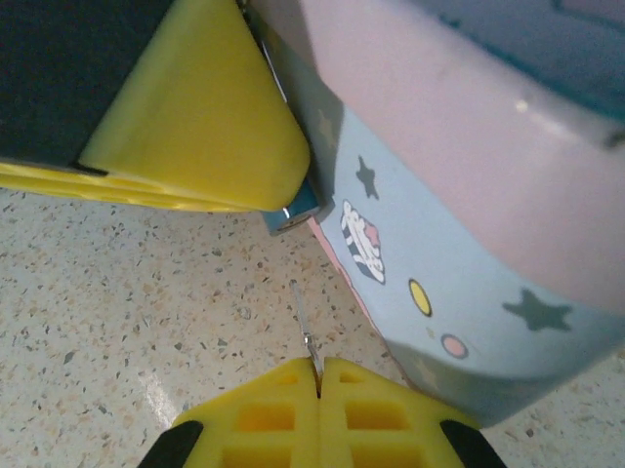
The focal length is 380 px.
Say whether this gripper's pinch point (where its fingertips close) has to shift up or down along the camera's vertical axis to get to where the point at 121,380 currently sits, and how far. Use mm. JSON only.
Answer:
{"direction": "down", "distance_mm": 20}

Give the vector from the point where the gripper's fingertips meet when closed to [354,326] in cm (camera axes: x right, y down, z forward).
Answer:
(1.3, -0.3, 4.2)

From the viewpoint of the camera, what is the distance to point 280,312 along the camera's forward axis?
143 mm

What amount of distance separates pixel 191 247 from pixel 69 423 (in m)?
0.080

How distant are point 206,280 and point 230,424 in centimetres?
9.8

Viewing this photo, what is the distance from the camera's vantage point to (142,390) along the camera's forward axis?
14.2 centimetres

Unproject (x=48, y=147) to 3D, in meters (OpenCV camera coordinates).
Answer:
(-0.035, -0.012, 0.050)

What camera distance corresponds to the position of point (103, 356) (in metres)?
0.151

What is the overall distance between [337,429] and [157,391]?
0.340ft

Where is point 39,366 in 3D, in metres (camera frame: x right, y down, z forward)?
(-0.113, 0.053, 0.156)

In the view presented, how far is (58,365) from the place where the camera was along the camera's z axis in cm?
15.4

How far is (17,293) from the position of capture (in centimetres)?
17.4

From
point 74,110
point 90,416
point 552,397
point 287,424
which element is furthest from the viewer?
point 90,416

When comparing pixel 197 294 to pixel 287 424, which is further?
pixel 197 294

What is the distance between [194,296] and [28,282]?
8.7 centimetres

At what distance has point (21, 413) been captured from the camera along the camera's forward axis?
0.148 meters

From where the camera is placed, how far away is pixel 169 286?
0.158 meters

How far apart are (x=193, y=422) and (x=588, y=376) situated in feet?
0.378

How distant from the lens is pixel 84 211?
187mm

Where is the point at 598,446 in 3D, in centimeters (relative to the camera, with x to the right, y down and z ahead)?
(8.0, 5.9, 10.6)

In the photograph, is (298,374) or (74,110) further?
(298,374)

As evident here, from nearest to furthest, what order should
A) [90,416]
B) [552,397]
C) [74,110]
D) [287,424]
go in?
1. [74,110]
2. [287,424]
3. [552,397]
4. [90,416]

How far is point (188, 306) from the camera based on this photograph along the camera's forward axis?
0.153 metres

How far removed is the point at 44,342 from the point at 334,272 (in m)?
0.127

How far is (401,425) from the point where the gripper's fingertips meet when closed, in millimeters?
29

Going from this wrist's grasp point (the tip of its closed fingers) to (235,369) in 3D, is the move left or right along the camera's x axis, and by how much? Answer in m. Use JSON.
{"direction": "left", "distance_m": 0.030}
